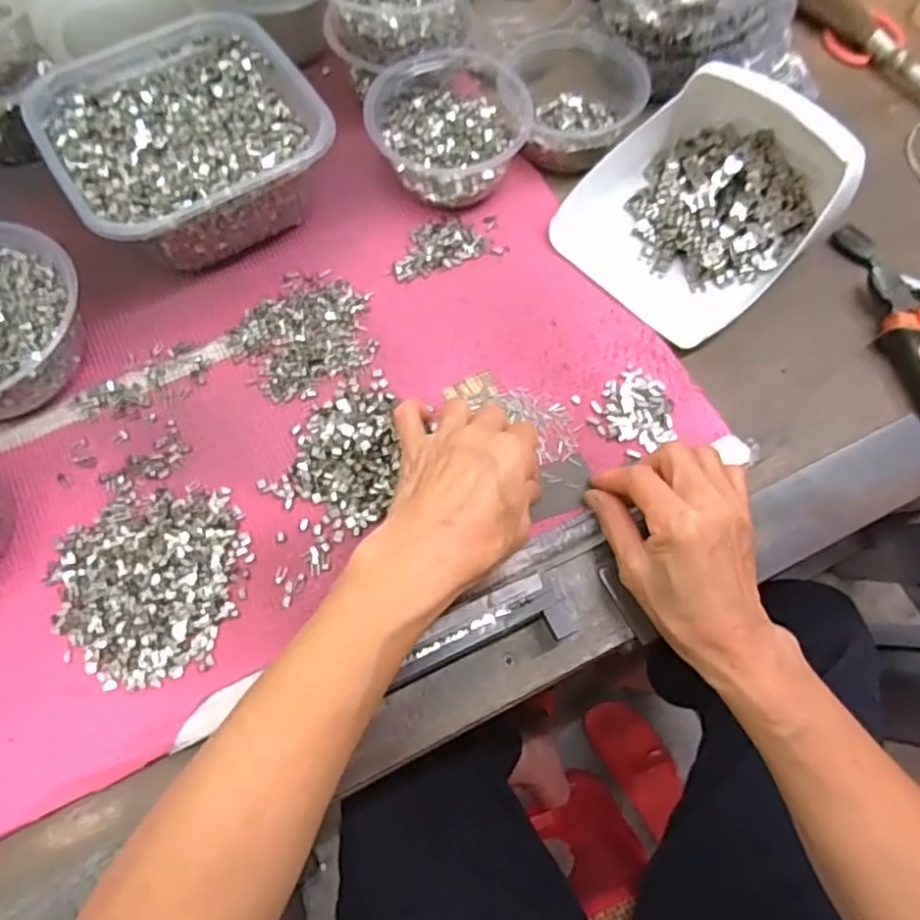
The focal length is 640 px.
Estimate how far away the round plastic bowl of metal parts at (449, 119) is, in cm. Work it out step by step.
Endpoints: (363, 122), (533, 122)
Real span ≈ 12.9 cm
Apparent span = 533 - 363 = 170 px
Distance from the camera = focal length * real span / apparent span = 640 * 12.9 / 170 = 48.6 cm
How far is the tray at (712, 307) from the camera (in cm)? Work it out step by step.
Endpoints: (612, 297), (810, 99)
Real span ≈ 20.0 cm
Apparent span = sqrt((810 - 612)^2 + (297 - 99)^2) = 280 px
Distance from the camera = focal length * real span / apparent span = 640 * 20.0 / 280 = 45.7 cm
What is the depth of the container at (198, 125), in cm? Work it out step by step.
Endpoints: (70, 204), (312, 84)
Real span ≈ 19.8 cm
Apparent span = sqrt((312 - 70)^2 + (204 - 84)^2) = 270 px
Distance from the camera = focal length * real span / apparent span = 640 * 19.8 / 270 = 46.9 cm
